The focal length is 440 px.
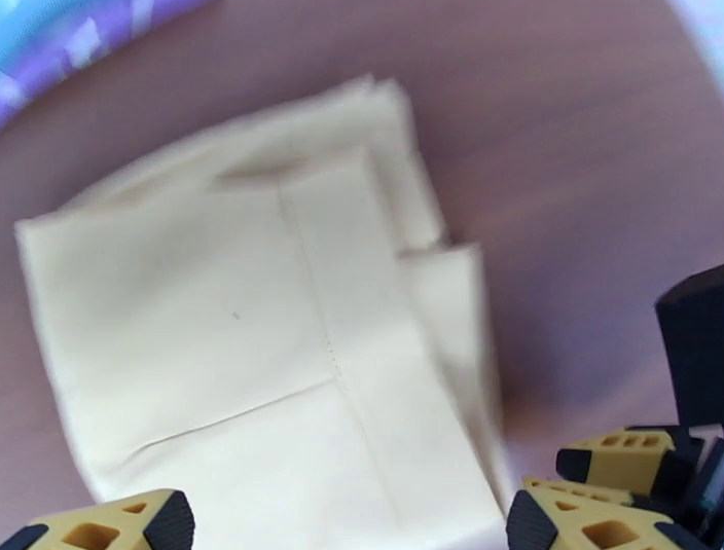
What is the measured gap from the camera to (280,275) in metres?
0.20

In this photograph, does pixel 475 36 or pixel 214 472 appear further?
pixel 475 36

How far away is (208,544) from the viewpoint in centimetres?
19.1

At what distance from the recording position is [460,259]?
0.679ft

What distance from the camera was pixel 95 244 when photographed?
0.19 meters

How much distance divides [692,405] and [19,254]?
1.001 feet

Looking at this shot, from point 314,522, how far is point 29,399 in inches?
7.05

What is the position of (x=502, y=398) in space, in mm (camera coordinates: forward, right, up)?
(214, 75, -65)

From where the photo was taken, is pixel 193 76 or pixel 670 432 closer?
pixel 670 432

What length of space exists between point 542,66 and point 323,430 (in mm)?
239

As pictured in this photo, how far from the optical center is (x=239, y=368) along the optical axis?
0.20m

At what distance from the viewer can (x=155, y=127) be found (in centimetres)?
19.5

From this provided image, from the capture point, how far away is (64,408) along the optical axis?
186mm

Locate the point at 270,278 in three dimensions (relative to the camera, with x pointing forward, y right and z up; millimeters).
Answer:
(201, -43, -1)

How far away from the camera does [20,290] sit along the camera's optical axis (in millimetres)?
184

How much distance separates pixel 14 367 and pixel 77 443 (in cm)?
6.0

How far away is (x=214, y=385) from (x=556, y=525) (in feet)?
0.55

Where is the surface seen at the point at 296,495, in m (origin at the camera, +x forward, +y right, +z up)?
(0.195, -0.033, -0.110)

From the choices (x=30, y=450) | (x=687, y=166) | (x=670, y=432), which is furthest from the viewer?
(x=687, y=166)

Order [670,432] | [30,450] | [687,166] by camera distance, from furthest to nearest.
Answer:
[687,166] > [30,450] > [670,432]

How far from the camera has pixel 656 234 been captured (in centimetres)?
22.9

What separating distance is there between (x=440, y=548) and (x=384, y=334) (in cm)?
13.3
